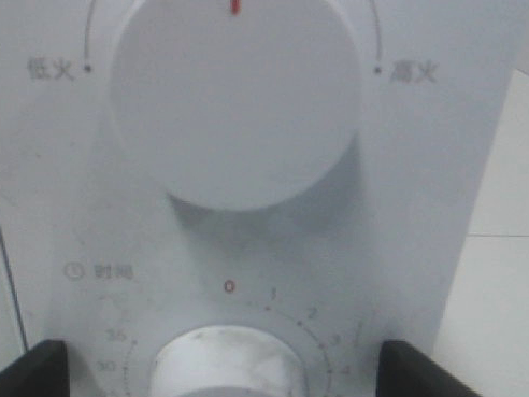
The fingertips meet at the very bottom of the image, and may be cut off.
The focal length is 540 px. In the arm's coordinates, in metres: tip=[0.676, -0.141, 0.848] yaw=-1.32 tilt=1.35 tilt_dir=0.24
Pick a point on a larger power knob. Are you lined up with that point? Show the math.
Larger power knob: pixel (234, 102)
Where the gripper would land if it went straight down: (225, 378)
Offset right in the image ≈ -0.002 m
Offset up in the image ≈ -0.008 m (measured in the arm's xy plane; from this camera angle, the point appears above the landing spot)
Image right, in the arm's axes = (cos(yaw), sin(yaw)) = (cos(-1.32), sin(-1.32)) = (0.248, -0.969)
Image up, in the arm's axes = (-sin(yaw), cos(yaw)) = (0.969, 0.248)
Move = offset right * image right + offset up * image up = -0.002 * (0.248, -0.969) + (-0.008) * (0.969, 0.248) = (-0.008, 0.000) m
Goal = tip + move = (0.676, -0.141) + (-0.008, 0.000) = (0.668, -0.141) m
Distance to move = sqrt((-0.008)^2 + 0.000^2) = 0.008 m
Lined up (within 0.02 m)? 0.008 < 0.02, so yes
